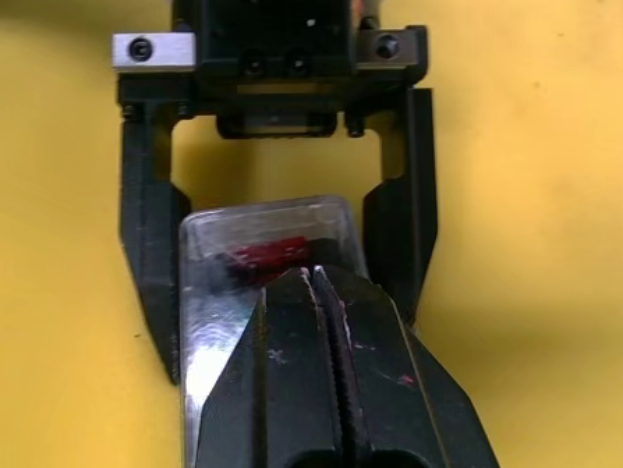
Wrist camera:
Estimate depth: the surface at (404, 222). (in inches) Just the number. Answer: 5.3
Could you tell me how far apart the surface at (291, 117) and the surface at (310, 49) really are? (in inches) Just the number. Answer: 1.5
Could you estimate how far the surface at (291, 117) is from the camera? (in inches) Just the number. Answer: 6.2
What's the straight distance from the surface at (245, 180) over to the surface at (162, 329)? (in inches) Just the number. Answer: 2.3
